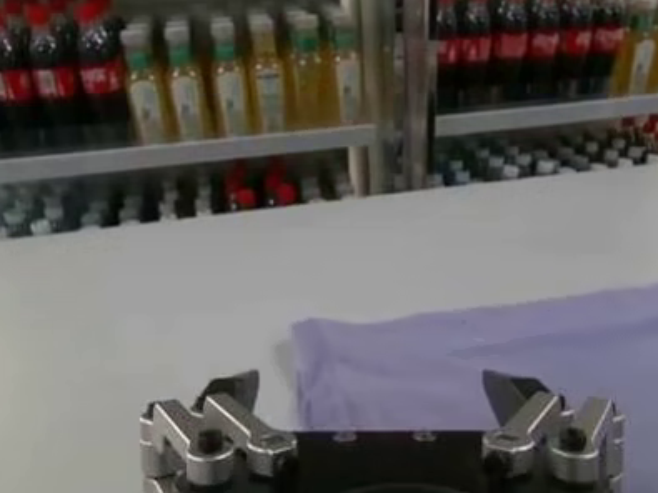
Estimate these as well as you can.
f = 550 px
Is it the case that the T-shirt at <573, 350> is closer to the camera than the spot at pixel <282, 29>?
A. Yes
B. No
A.
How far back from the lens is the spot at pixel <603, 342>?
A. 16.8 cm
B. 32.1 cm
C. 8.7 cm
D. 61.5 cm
B.
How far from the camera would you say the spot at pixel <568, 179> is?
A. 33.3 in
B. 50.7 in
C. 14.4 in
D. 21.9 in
D.
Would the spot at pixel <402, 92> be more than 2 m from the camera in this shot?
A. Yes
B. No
B.
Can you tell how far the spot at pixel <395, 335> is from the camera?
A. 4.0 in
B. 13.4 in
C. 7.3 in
B.
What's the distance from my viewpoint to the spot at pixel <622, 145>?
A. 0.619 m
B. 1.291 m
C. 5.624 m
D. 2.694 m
B.
